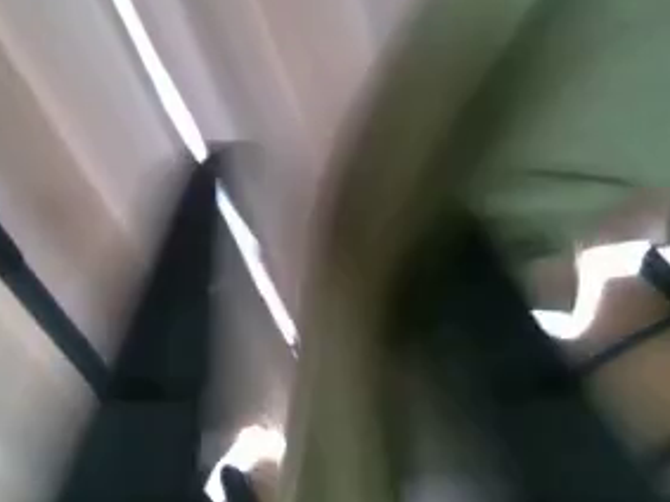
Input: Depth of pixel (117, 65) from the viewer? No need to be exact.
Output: about 66 cm
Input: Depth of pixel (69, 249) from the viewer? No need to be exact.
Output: about 81 cm
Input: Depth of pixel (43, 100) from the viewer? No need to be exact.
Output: about 72 cm
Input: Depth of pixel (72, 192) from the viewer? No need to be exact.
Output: about 79 cm
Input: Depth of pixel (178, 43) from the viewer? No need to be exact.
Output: about 66 cm
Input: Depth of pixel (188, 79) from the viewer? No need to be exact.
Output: about 69 cm
